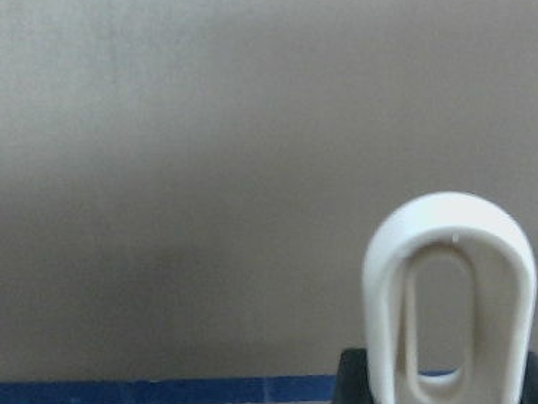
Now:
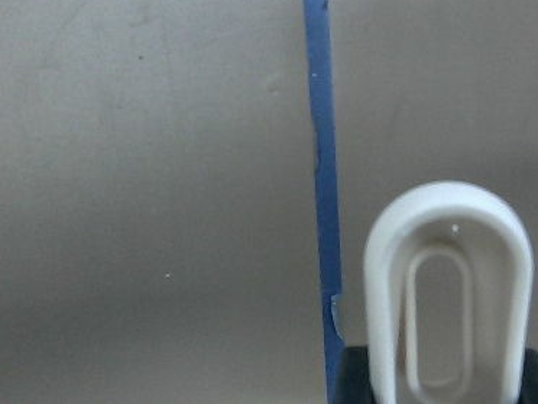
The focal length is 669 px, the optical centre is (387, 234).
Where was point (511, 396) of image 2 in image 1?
moved
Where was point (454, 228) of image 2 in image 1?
moved
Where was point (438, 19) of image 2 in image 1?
out of view
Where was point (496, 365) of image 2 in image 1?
moved
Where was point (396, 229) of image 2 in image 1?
moved
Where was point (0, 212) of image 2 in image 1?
out of view
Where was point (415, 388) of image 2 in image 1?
moved
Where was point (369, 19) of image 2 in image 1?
out of view
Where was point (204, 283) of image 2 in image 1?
out of view
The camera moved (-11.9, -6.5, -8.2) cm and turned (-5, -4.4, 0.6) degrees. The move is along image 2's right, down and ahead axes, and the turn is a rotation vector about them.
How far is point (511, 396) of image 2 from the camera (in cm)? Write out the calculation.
In image 1: it moved, so can't triangulate
Estimated depth: about 13.8 cm
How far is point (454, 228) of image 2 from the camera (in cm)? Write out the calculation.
In image 1: it moved, so can't triangulate
Estimated depth: about 13.9 cm
